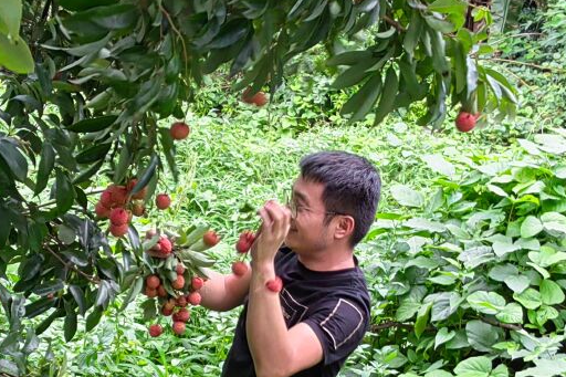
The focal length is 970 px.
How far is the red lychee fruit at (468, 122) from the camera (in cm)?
149.6
